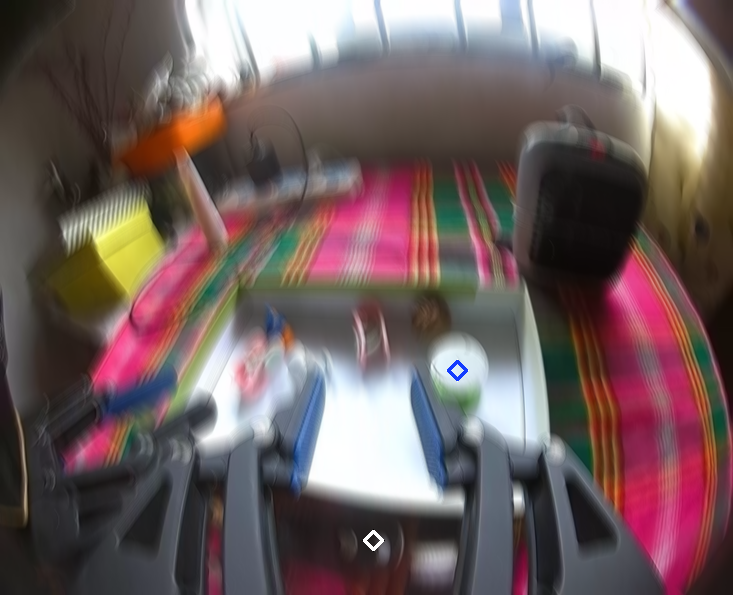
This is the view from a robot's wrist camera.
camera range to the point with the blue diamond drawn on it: 150mm
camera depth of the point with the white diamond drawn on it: 104mm
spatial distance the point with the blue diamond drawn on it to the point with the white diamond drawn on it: 103mm
